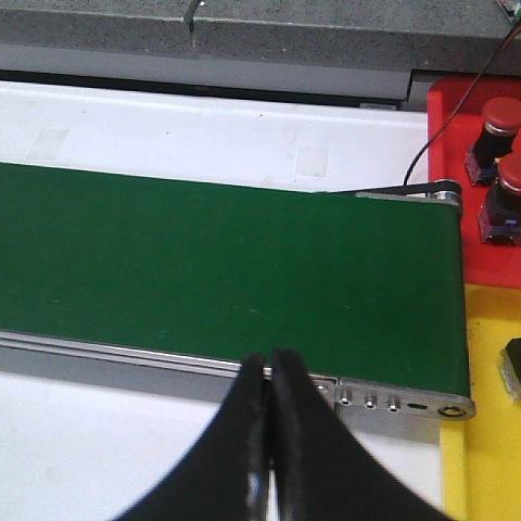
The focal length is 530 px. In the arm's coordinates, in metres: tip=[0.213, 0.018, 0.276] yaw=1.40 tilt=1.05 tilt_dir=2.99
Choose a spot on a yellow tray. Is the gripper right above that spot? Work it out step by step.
Yellow tray: at (507, 455)
Spot straight below the gripper: below the picture
Error right in the picture: about 0.140 m
Error up in the picture: about 0.072 m
Picture right, in the arm's axes = (cos(yaw), sin(yaw)) = (cos(1.40), sin(1.40)) = (0.170, 0.985)
Picture up, in the arm's axes = (-sin(yaw), cos(yaw)) = (-0.985, 0.170)
Move = error right * picture right + error up * picture up = 0.140 * (0.170, 0.985) + 0.072 * (-0.985, 0.170) = (-0.047, 0.150) m
New position = tip + move = (0.213, 0.018) + (-0.047, 0.150) = (0.166, 0.168) m
Length of the move = sqrt((-0.047)^2 + 0.150^2) = 0.157 m
Lined up (within 0.02 m)? 0.157 >= 0.02, so no
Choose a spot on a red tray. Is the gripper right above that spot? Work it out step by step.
Red tray: at (443, 164)
Spot straight below the gripper: below the picture
Error right in the picture: about 0.142 m
Error up in the picture: about 0.312 m
Picture right, in the arm's axes = (cos(yaw), sin(yaw)) = (cos(1.40), sin(1.40)) = (0.170, 0.985)
Picture up, in the arm's axes = (-sin(yaw), cos(yaw)) = (-0.985, 0.170)
Move = error right * picture right + error up * picture up = 0.142 * (0.170, 0.985) + 0.312 * (-0.985, 0.170) = (-0.283, 0.193) m
New position = tip + move = (0.213, 0.018) + (-0.283, 0.193) = (-0.070, 0.211) m
Length of the move = sqrt((-0.283)^2 + 0.193^2) = 0.343 m
Lined up (within 0.02 m)? 0.343 >= 0.02, so no
